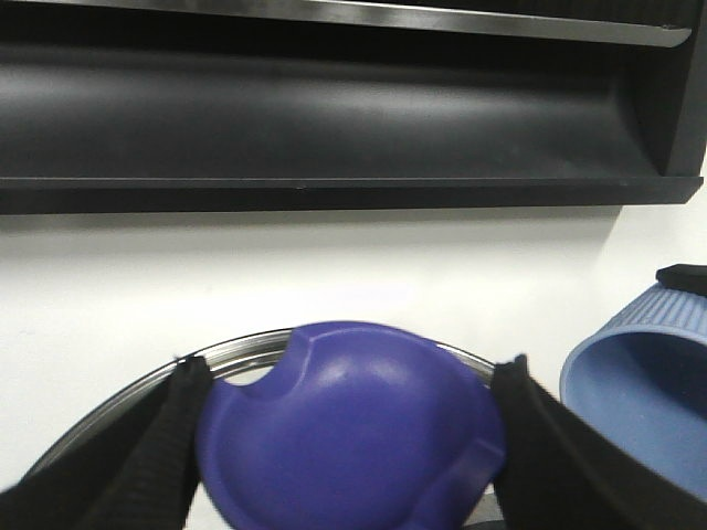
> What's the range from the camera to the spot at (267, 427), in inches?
Looks like 4.0 inches.
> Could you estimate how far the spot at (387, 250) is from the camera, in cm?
45.2 centimetres from the camera.
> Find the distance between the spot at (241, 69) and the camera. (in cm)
Maybe 36.7 centimetres.
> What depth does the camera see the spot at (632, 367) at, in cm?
I'd estimate 25.7 centimetres.
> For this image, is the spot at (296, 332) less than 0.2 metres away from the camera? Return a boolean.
True
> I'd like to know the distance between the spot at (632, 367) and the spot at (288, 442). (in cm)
It's about 21.1 centimetres.
